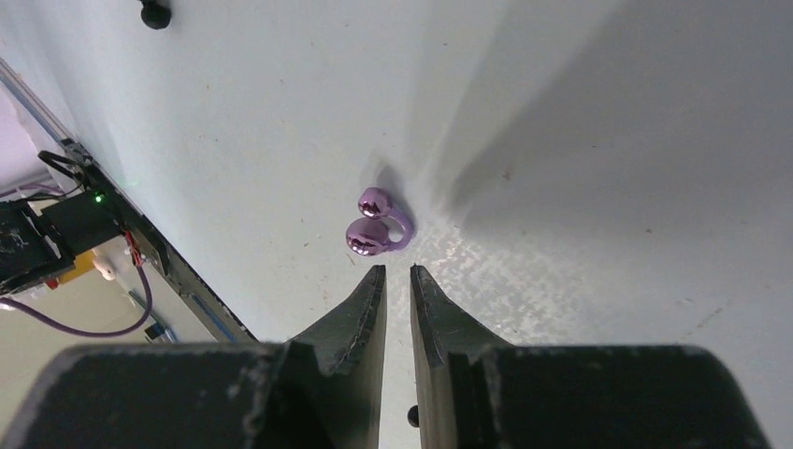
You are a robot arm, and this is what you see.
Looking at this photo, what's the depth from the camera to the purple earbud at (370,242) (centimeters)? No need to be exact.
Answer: 16
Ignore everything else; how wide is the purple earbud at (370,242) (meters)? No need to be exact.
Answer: 0.02
